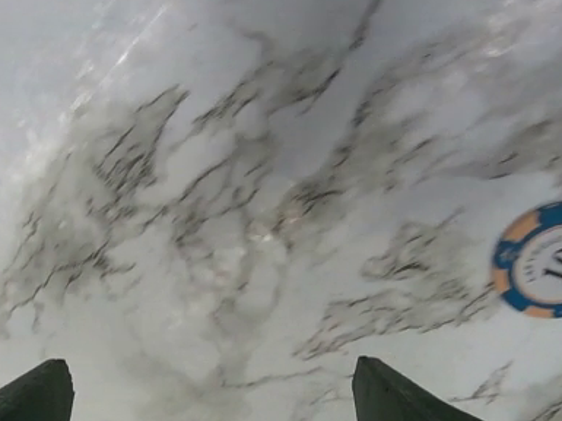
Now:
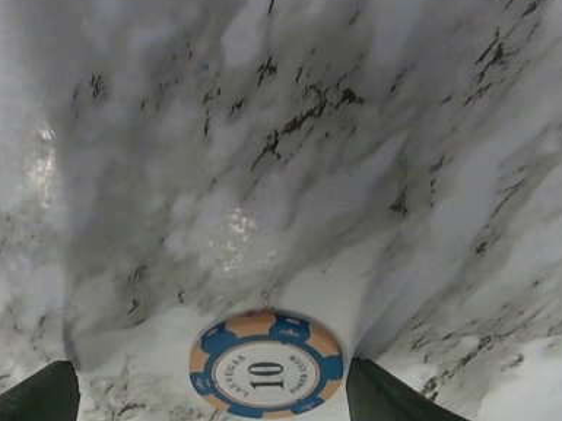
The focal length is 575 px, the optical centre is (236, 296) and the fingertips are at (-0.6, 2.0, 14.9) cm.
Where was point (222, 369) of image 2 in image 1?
[532, 247]
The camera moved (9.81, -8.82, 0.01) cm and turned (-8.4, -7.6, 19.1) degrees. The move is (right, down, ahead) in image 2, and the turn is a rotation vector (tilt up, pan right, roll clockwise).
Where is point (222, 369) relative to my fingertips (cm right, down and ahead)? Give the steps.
In image 1: (532, 247)
Lens distortion: small
Corrected for the turn = (532, 247) rotated by (8.4, 7.6, -19.1) degrees = (596, 34)
Parallax in x = 596 - 222 = 374 px
Pixels from centre = 596 - 236 = 360 px
Depth = (focal length * move right - pixels from centre * move ahead) / parallax = (575 * 9.81 - 360 * 0.01) / 374 = (5640.75 - 3.6) / 374 = 5637.15 / 374 = 15.1 cm
Right of the camera = (x - centre x) * depth / focal length = (222 - 236) * 15.1 / 575 = -0.4 cm
Down from the camera = (y - centre y) * depth / focal length = (369 - 296) * 15.1 / 575 = 1.9 cm
From the fingertips = (right, down, depth) - fingertips = (-0.4, 1.9, 15.1) - (-0.6, 2.0, 14.9) = (0.2, -0.1, 0.2) cm
Would closing now pinch that exact spot? yes
